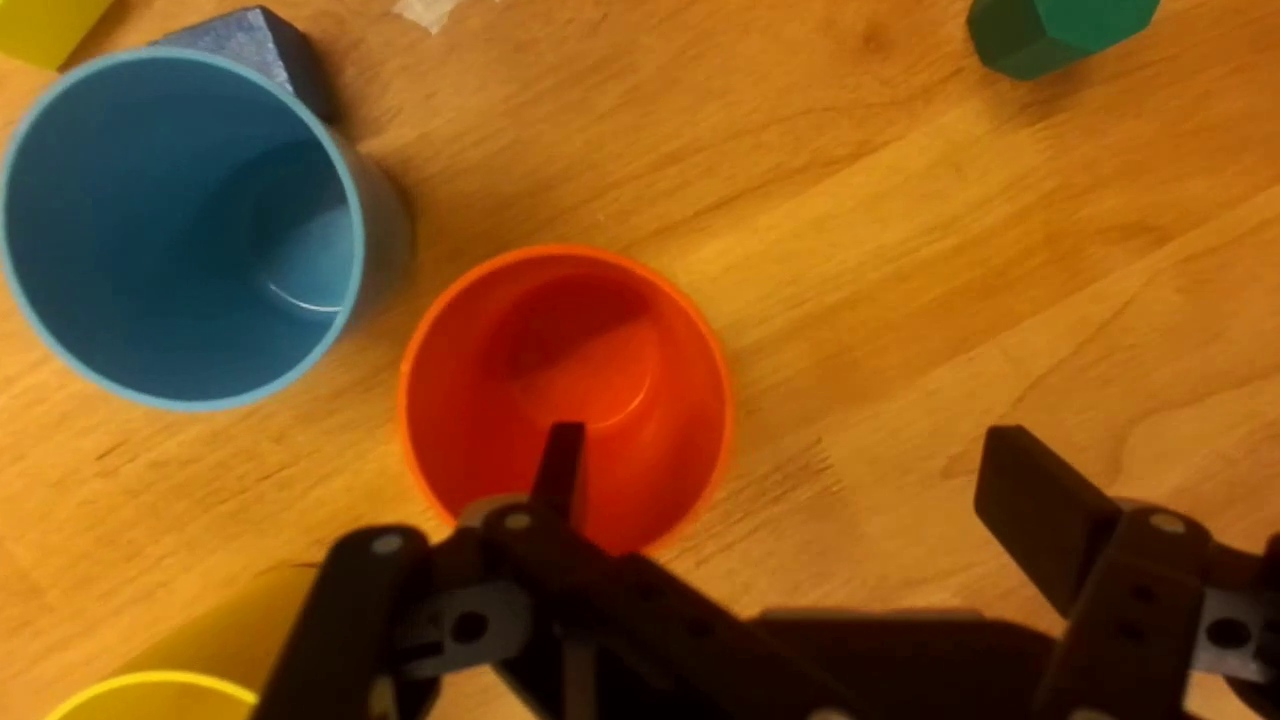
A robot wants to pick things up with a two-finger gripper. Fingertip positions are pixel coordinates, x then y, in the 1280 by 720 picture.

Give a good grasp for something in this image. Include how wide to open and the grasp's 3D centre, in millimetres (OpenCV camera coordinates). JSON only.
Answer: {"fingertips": [[559, 471], [604, 217]], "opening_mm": 88, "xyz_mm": [-21, -5, 247]}

